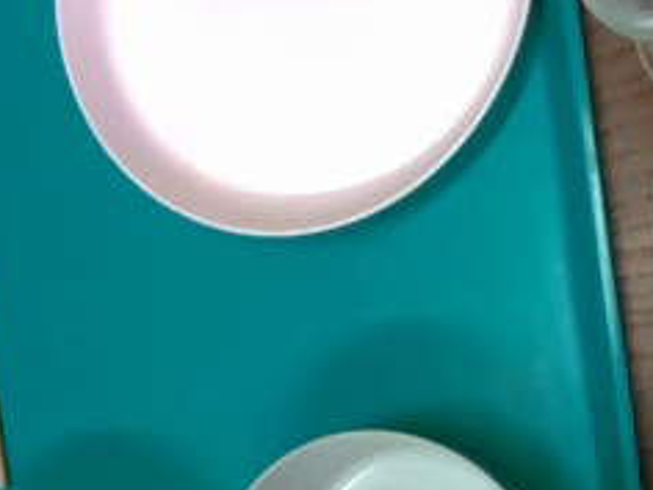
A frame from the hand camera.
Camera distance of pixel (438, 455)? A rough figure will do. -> 0.30 m
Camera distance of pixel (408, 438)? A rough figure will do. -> 0.29 m
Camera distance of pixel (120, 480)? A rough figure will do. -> 0.38 m
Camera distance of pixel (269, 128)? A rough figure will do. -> 0.36 m
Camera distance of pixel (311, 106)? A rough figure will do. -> 0.35 m
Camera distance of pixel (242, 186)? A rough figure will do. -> 0.36 m
